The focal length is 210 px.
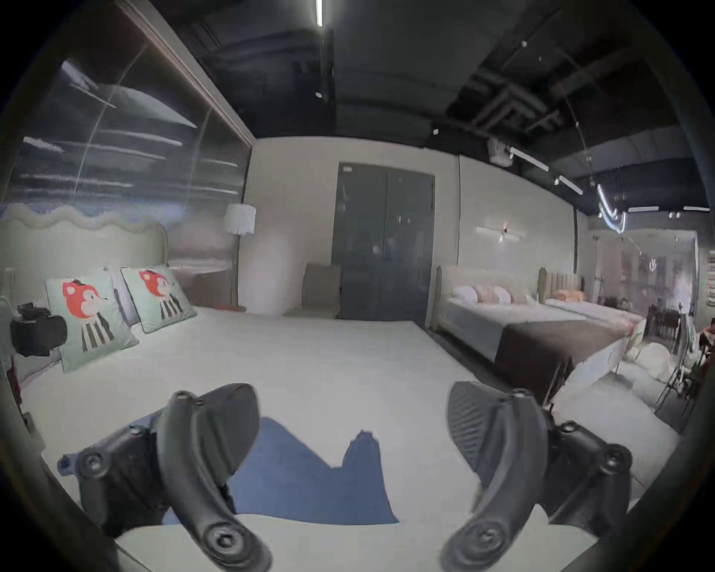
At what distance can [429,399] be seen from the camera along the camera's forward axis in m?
0.556

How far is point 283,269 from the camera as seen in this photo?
2.788 m

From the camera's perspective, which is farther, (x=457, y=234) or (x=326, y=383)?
(x=457, y=234)

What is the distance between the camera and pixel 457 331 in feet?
7.655

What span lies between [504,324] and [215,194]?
3.295m

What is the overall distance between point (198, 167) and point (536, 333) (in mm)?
3387

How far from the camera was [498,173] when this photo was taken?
2882 millimetres

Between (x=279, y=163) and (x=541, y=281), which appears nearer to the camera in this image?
(x=279, y=163)

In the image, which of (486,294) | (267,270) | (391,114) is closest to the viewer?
(391,114)

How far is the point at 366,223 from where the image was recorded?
2.855 metres

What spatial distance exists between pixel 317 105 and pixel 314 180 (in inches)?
55.79

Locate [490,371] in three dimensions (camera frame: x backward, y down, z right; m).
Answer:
(-1.598, 0.768, 1.220)

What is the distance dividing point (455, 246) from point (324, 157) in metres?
2.372

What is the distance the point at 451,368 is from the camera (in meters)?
0.749

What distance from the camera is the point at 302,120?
255.6 centimetres

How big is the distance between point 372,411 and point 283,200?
2897 mm

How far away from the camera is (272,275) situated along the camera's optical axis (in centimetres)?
277.3

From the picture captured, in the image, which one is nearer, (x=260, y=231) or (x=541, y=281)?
(x=260, y=231)

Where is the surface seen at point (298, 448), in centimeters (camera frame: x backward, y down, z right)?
(-34.2, 33.1, -12.1)

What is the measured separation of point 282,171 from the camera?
8.687 feet

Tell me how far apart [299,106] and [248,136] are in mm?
986

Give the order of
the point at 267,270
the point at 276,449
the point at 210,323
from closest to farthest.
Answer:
the point at 276,449
the point at 210,323
the point at 267,270

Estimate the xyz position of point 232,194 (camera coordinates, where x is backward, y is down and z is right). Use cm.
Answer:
(-236.1, -125.1, -168.6)
